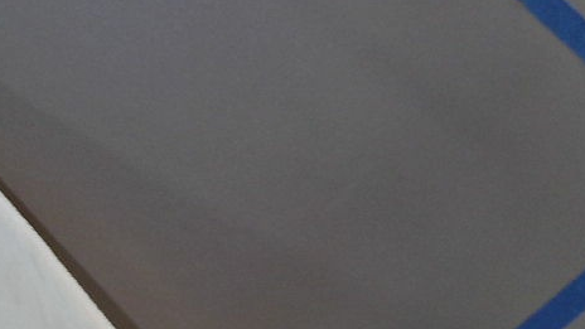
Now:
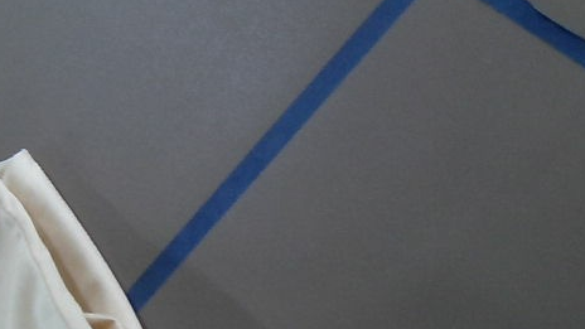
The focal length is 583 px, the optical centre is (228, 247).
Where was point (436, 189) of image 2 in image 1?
out of view
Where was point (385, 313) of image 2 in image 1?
out of view
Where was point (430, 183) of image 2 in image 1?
out of view
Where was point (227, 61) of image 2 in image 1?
out of view
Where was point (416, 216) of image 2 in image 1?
out of view
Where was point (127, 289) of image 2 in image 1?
out of view
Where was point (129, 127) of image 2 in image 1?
out of view
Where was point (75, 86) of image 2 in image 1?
out of view
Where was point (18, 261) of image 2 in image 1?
out of view
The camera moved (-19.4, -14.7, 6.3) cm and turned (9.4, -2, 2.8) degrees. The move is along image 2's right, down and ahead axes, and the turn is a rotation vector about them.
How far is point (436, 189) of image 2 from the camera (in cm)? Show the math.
Same point in image 1: out of view, so can't triangulate
Estimated depth ≈ 22.0 cm
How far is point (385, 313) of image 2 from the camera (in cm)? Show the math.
Same point in image 1: out of view, so can't triangulate
Estimated depth ≈ 21.9 cm
